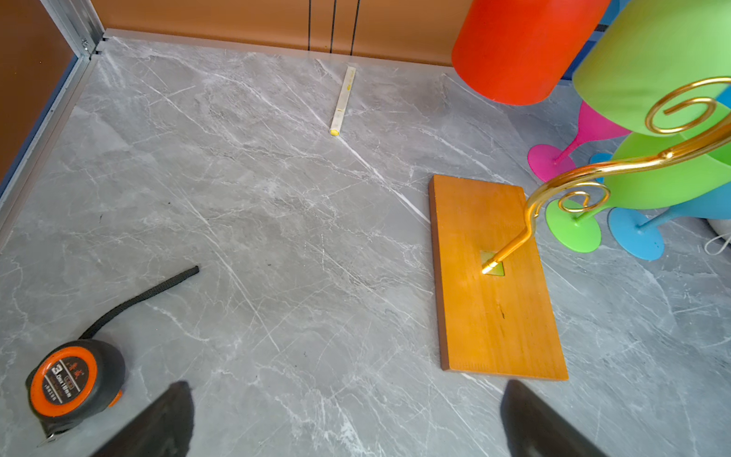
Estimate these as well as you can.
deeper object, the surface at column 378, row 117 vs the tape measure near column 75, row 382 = surface at column 378, row 117
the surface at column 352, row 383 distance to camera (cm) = 29.6
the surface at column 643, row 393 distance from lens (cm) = 34.5
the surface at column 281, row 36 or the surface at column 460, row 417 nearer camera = surface at column 460, row 417
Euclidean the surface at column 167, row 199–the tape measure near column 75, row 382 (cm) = 18.0
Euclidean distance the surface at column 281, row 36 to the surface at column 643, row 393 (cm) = 64.3
